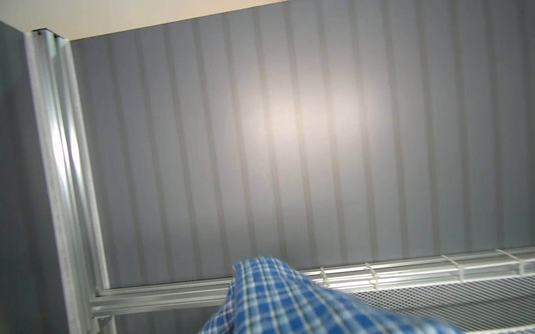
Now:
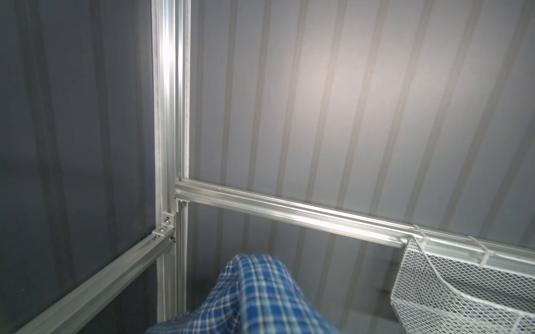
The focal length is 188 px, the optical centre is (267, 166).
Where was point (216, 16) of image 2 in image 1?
[109, 139]
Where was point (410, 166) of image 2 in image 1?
[299, 218]
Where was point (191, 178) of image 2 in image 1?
[112, 288]
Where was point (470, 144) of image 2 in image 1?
[334, 189]
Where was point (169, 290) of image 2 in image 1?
out of view
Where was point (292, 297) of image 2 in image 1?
on the gripper
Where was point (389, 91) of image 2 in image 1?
[261, 165]
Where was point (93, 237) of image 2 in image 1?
out of view
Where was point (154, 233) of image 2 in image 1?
out of view
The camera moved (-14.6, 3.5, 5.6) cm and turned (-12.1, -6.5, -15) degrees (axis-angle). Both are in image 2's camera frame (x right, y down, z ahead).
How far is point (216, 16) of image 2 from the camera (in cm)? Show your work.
Match in image 1: (109, 139)
Lens distortion: small, but non-square pixels can throw off triangulation
Depth by eye ≈ 30.8 cm
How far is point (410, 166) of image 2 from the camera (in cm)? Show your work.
Match in image 1: (299, 218)
Lens distortion: small
Corrected for the turn = (299, 218) rotated by (12.1, 6.5, 15) degrees = (310, 187)
Disparity in x = 310 − 410 = -100 px
Pixels from centre = 310 − 267 = 43 px
Depth = (focal length × move right − pixels from centre × move ahead) / disparity = (188 × (-14.6) − 43 × 5.6) / (-100) = (-2744.8 − 240.8) / (-100) = -2985.6 / (-100) = 29.9 cm
